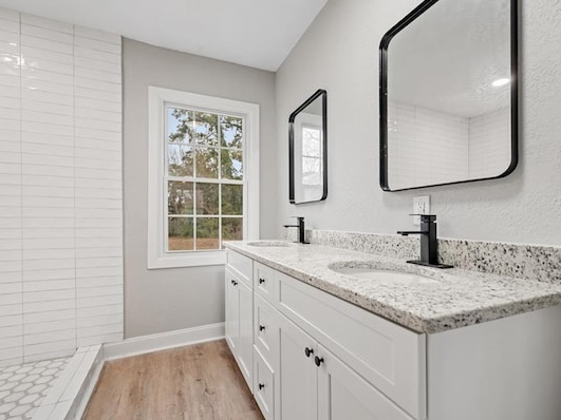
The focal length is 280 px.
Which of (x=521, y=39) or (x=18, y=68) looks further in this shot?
(x=18, y=68)

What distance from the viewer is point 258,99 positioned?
2812 millimetres

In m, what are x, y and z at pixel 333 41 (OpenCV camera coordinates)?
(0.35, -1.13, 1.87)

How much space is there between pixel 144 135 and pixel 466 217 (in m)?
2.38

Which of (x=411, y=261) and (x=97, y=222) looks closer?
(x=411, y=261)

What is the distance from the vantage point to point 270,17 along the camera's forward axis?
6.86 ft

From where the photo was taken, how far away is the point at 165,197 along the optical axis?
2.50 metres

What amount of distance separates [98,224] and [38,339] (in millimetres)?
900

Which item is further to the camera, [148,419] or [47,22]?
[47,22]

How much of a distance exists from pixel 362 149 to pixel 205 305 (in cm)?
193

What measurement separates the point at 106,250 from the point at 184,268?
62 centimetres

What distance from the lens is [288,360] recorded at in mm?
1148

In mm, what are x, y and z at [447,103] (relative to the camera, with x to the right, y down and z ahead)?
(680, -433, 1138)

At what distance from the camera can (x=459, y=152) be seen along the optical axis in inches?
42.7

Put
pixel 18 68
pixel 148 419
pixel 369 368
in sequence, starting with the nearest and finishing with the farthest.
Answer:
pixel 369 368 < pixel 148 419 < pixel 18 68

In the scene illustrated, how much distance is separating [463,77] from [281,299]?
1138 mm

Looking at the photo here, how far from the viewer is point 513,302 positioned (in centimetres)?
65

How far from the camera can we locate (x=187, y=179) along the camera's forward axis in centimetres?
260

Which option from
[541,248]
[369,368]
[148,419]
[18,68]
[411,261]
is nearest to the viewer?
[369,368]

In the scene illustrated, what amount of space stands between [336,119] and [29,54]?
229 centimetres

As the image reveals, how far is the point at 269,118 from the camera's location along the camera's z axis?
9.39 ft

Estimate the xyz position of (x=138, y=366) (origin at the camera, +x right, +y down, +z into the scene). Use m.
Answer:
(-1.05, 1.16, 2.14)

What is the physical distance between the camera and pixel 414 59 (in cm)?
127
